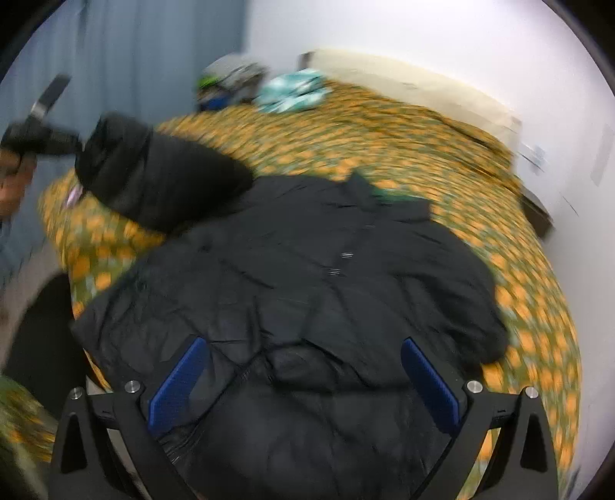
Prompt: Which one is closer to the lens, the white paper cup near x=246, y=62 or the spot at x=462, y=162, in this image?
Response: I don't see a white paper cup.

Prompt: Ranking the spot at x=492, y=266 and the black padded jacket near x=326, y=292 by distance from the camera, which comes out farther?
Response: the spot at x=492, y=266

